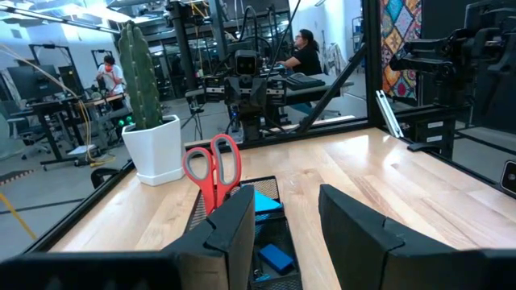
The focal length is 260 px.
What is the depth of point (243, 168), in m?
0.657
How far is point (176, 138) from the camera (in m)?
0.642
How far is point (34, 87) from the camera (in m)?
3.934
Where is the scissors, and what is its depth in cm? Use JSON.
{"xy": [215, 196], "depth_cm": 32.9}
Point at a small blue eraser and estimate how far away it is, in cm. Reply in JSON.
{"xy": [276, 258], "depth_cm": 32.2}
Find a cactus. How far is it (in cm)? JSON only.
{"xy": [135, 53], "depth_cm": 57.8}
